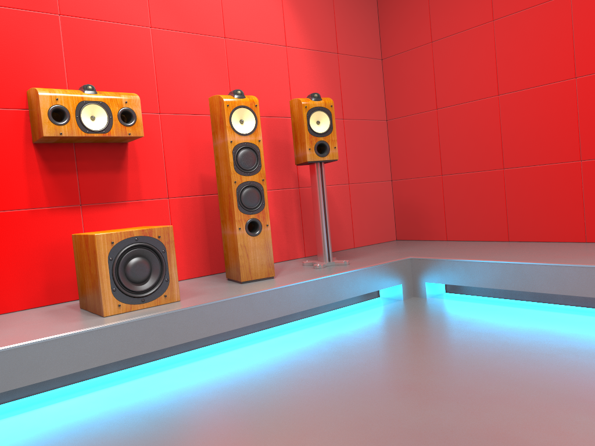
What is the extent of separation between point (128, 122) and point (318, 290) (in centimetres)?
134

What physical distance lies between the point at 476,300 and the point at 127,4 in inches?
103

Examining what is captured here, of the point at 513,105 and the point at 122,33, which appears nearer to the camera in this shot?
the point at 122,33

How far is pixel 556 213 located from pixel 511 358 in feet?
5.40

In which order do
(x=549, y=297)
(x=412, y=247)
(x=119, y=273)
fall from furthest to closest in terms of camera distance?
1. (x=412, y=247)
2. (x=549, y=297)
3. (x=119, y=273)

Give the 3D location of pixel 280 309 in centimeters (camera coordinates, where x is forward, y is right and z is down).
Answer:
(258, -9, 43)

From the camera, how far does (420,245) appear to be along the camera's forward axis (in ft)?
12.4

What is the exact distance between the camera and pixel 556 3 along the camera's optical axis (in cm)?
314

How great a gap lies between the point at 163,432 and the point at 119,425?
7.1 inches

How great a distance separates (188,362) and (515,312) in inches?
64.7

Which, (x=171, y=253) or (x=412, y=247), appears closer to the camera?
(x=171, y=253)

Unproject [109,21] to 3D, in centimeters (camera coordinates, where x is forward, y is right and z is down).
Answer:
(286, -104, -112)

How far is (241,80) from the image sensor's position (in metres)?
3.39

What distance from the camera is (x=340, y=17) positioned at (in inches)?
156

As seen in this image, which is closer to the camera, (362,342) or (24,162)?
(362,342)

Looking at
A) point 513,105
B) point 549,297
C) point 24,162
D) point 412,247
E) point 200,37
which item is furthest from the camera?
point 412,247

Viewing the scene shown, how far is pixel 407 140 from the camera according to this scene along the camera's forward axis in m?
4.13

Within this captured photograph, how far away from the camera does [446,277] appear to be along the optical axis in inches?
119

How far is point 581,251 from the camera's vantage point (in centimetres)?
284

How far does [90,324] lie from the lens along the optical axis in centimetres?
209

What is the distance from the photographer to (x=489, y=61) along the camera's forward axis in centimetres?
352

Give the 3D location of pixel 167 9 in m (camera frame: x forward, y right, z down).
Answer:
(3.07, -0.77, -1.27)

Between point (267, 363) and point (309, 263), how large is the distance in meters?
1.15
